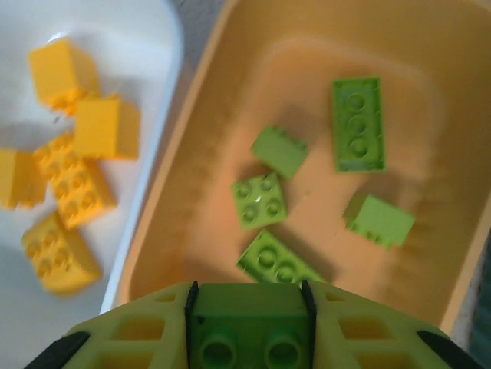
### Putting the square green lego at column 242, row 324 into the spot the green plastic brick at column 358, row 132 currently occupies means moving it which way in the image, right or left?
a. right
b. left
a.

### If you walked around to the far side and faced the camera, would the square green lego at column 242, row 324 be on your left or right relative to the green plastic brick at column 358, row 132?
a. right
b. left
a.

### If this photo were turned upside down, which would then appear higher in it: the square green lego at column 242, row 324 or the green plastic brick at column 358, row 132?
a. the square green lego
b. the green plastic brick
a.

